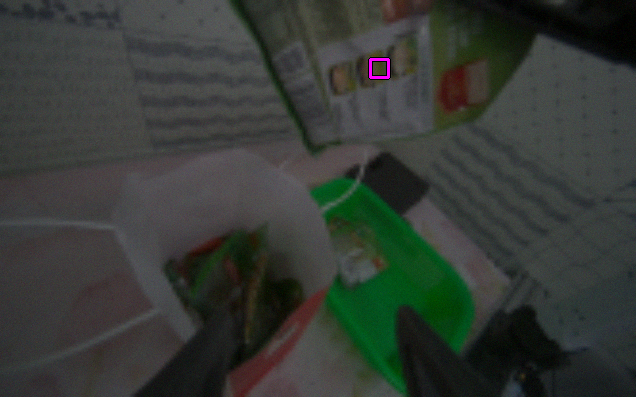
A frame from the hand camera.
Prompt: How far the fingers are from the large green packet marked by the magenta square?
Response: about 5.1 in

